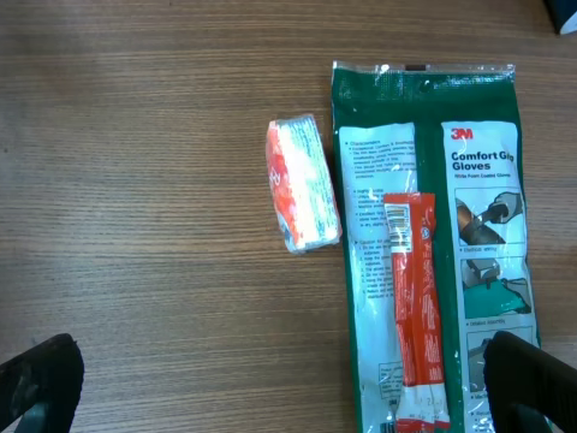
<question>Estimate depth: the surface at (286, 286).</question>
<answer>25.7 cm</answer>
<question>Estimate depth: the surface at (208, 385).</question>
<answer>24.6 cm</answer>
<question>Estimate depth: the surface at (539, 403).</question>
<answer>6.8 cm</answer>
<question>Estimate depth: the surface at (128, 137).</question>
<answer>25.4 cm</answer>
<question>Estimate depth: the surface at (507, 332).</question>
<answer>24.8 cm</answer>
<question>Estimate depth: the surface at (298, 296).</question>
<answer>25.7 cm</answer>
